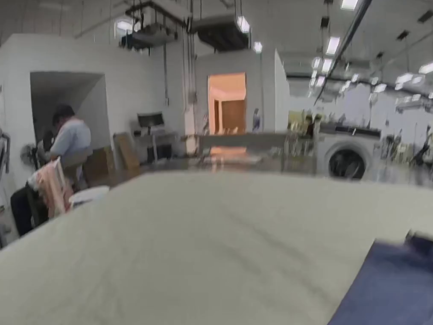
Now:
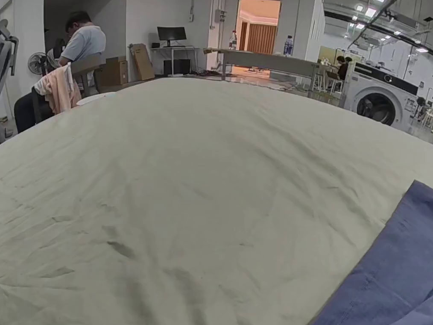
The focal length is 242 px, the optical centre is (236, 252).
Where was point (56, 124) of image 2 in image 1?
[52, 230]
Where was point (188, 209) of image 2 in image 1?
[168, 316]
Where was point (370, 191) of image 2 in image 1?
[331, 265]
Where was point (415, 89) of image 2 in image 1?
[379, 132]
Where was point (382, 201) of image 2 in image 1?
[343, 272]
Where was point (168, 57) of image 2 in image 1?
[150, 144]
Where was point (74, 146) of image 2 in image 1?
[70, 257]
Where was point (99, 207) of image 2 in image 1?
[96, 319]
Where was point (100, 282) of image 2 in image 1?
out of view
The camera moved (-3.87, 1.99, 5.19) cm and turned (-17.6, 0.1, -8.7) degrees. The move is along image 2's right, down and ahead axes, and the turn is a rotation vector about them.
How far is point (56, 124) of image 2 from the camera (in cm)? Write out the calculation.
In image 1: (52, 230)
Lens distortion: too large to triangulate
Estimated depth ≈ 40.9 cm
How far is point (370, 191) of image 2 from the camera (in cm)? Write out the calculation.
In image 1: (331, 265)
Lens distortion: too large to triangulate
Estimated depth ≈ 31.7 cm
